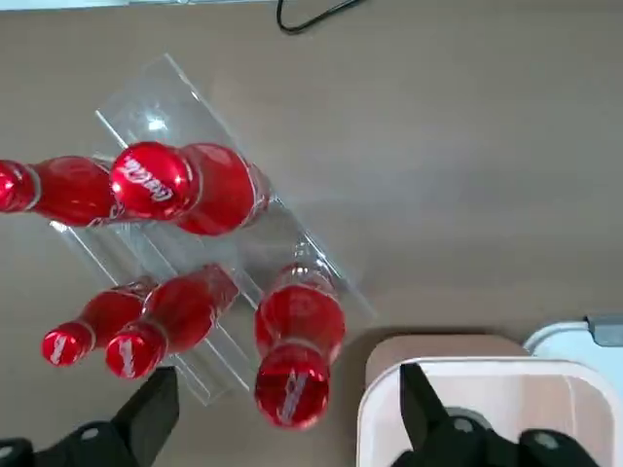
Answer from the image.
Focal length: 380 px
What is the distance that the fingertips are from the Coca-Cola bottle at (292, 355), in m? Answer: 0.017
